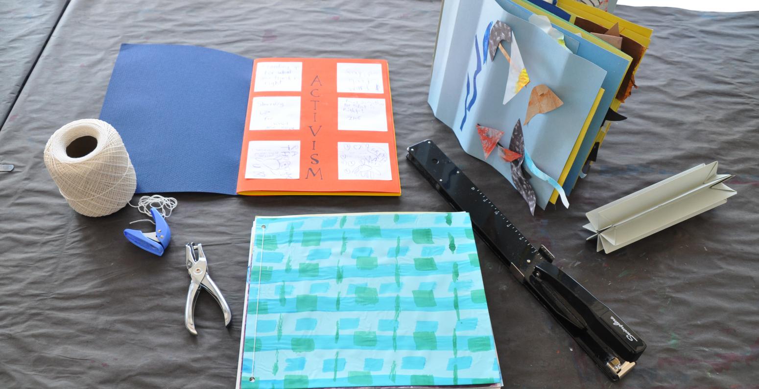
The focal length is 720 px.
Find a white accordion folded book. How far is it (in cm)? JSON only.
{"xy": [657, 206], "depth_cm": 92.5}
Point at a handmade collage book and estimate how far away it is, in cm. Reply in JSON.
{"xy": [252, 121], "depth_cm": 104.4}
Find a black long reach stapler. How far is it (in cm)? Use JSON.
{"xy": [536, 267], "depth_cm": 86.2}
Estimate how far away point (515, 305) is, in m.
0.874
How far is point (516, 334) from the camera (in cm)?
85.1
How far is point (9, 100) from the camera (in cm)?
105.3
